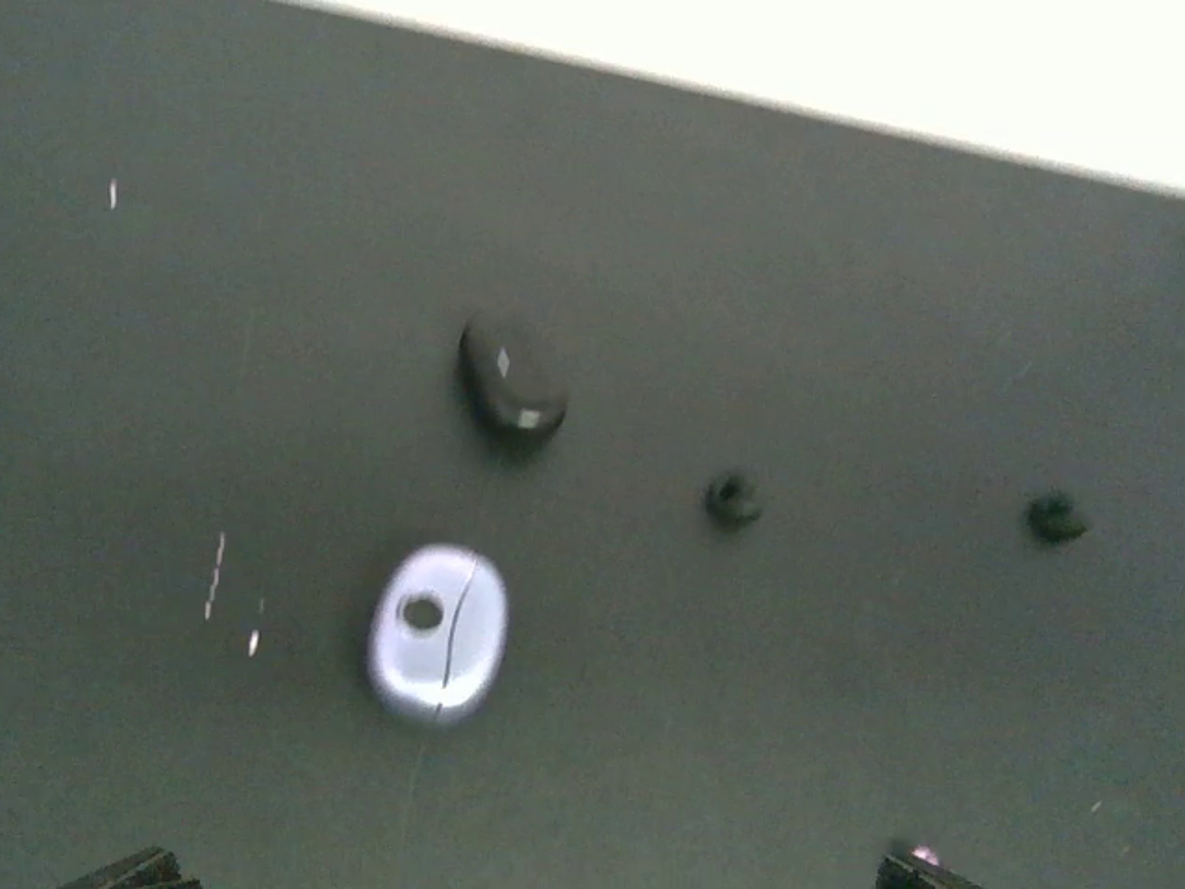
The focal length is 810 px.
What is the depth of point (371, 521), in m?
0.321
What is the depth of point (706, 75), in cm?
56.2
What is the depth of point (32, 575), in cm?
27.7
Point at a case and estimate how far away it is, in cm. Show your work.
Location: (437, 630)
Endpoints: (411, 714), (466, 551)
Span in pixels = sqrt((466 - 411)^2 + (714 - 551)^2) = 172 px
Physical span ≈ 6.0 cm
Depth = focal length * physical span / span in pixels = 810 * 6.0 / 172 = 28.3 cm
